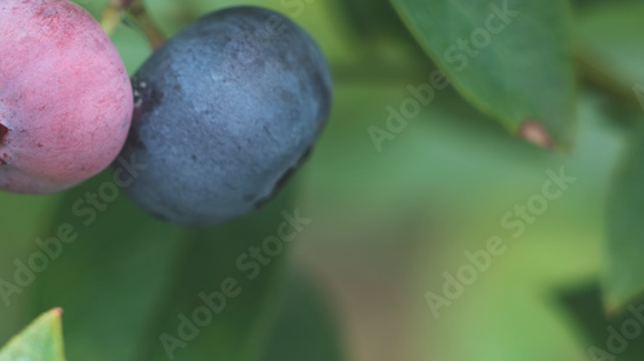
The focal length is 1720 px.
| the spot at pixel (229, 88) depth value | 10.8 cm |
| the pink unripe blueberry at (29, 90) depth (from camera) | 10.3 cm |
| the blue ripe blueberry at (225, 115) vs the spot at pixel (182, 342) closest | The blue ripe blueberry at (225, 115) |
